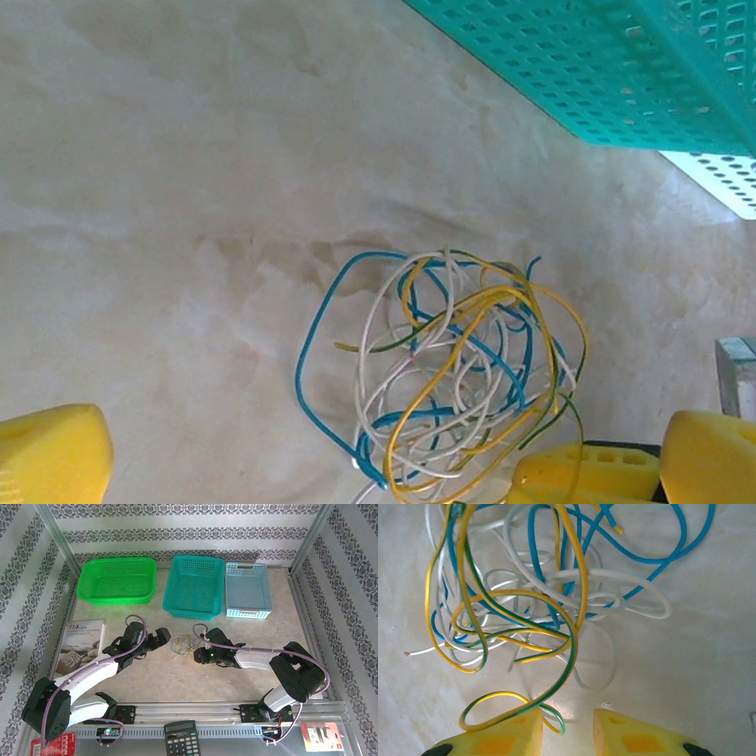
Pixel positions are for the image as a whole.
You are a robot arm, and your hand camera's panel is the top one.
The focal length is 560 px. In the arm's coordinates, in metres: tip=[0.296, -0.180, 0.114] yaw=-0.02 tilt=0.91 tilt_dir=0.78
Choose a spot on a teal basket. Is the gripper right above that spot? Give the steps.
Teal basket: pixel (602, 18)
Going straight down, the gripper lands at: (165, 381)
Offset right in the image ≈ 0.115 m
Offset up in the image ≈ 0.125 m
Image right, in the arm's axes = (cos(yaw), sin(yaw)) = (cos(-0.02), sin(-0.02)) = (1.000, -0.020)
Image up, in the arm's axes = (-sin(yaw), cos(yaw)) = (0.020, 1.000)
Move = offset right * image right + offset up * image up = 0.115 * (1.000, -0.020) + 0.125 * (0.020, 1.000) = (0.118, 0.123) m
Target = tip + move = (0.296, -0.180) + (0.118, 0.123) = (0.414, -0.057) m
Length of the move = sqrt(0.118^2 + 0.123^2) = 0.170 m
Lined up (within 0.02 m)? 0.170 >= 0.02, so no
